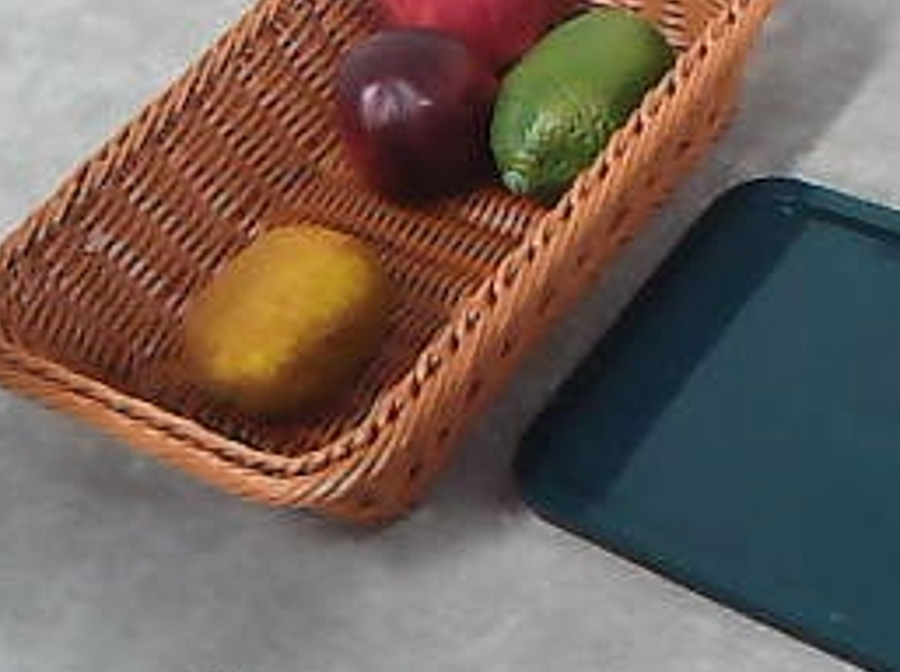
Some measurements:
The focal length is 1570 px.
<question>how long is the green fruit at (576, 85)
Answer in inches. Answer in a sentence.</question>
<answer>That's around 2.9 inches.</answer>
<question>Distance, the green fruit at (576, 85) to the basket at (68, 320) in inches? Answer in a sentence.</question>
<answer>It comes to 7.8 inches.</answer>
